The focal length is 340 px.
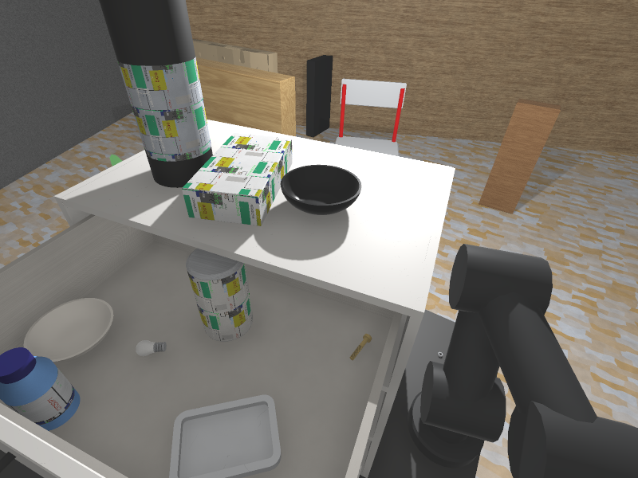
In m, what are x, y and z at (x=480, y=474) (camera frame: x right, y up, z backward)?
(0.590, -0.862, -1.258)

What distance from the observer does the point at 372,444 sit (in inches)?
20.23

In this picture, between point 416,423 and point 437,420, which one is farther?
point 416,423

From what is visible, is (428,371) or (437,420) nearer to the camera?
(437,420)

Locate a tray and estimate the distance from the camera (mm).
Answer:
[226, 440], 357 mm

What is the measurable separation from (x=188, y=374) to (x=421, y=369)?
0.534m

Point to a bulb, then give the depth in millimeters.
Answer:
(150, 347), 425 millimeters

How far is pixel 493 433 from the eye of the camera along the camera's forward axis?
21.27 inches

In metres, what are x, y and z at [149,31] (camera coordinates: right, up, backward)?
(-0.179, 0.219, -0.363)

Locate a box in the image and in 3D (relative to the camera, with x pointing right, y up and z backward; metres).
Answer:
[239,179], at (-0.096, 0.072, -0.417)

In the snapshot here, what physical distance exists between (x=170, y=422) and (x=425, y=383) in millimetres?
442

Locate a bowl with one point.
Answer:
(69, 329)

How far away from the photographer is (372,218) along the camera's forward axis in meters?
0.434

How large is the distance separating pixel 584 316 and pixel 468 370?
1789 millimetres

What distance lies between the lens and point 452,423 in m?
0.552

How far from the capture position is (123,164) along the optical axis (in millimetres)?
526

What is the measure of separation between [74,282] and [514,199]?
8.990 ft

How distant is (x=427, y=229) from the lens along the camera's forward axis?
0.420 metres

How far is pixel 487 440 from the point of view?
21.97 inches

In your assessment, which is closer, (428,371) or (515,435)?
(515,435)

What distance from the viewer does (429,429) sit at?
63.2 cm
